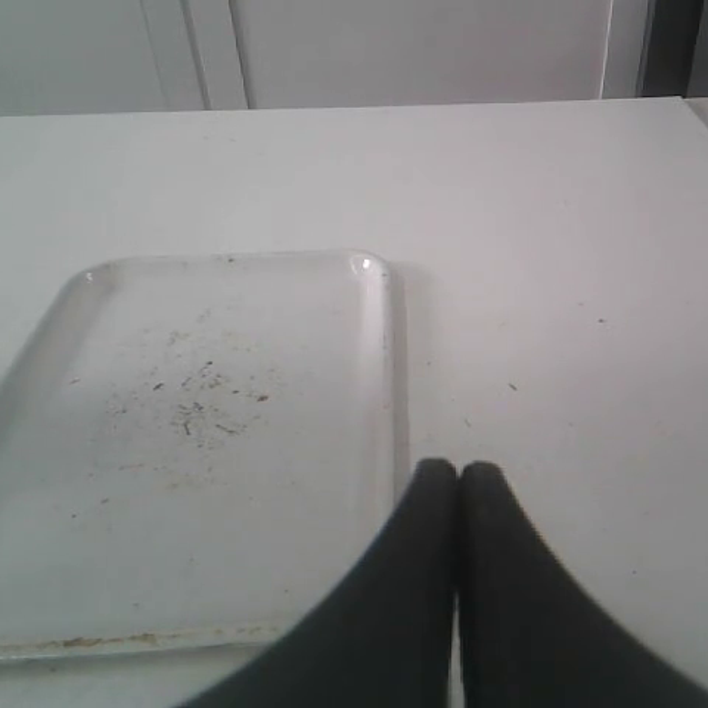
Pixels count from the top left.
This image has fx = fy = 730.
Looking down the gripper's axis, the fingertips are behind the tray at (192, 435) by 20.6 cm.
To line the gripper up with the tray, it needs to move 12.3 cm to the left.
